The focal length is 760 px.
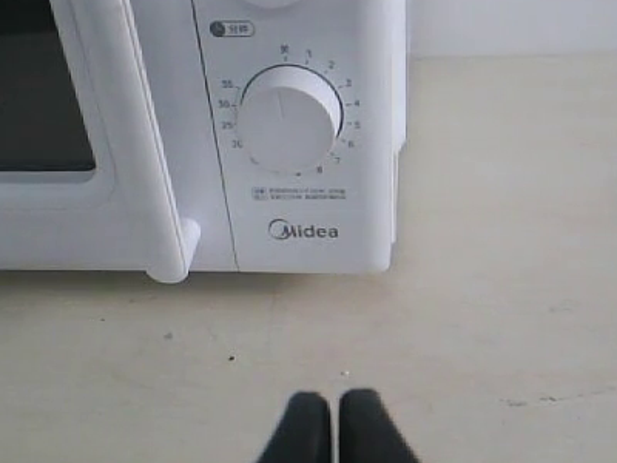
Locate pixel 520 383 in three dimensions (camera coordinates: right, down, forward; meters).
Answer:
(0.099, 0.071, 0.353)

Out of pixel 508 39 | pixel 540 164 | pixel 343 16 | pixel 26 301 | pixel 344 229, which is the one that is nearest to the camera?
pixel 343 16

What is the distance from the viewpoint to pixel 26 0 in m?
0.336

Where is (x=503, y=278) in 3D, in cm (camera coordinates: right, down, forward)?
(10.8, 2.6, 41.7)

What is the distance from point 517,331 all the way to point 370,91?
14.4 centimetres

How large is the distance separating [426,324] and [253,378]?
0.093 meters

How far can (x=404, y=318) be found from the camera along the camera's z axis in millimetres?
397

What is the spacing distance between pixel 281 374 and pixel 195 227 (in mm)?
87

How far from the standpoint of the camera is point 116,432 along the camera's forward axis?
1.146ft

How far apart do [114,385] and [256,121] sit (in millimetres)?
148

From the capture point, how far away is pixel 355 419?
4.11 inches

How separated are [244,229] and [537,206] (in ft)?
0.641

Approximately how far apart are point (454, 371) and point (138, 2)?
0.220m

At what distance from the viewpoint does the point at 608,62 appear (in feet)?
2.108

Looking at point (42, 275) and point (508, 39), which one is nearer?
point (42, 275)

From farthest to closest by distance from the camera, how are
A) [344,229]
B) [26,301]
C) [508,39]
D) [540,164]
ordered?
[508,39]
[540,164]
[26,301]
[344,229]

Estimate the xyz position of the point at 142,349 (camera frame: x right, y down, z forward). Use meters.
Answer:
(-0.085, 0.061, 0.393)

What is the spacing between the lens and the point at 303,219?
1.244 ft

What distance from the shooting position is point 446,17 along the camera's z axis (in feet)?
2.151

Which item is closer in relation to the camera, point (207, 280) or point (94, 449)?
point (94, 449)

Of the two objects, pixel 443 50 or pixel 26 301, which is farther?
pixel 443 50

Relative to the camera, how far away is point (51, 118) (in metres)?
0.372

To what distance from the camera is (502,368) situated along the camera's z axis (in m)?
0.362
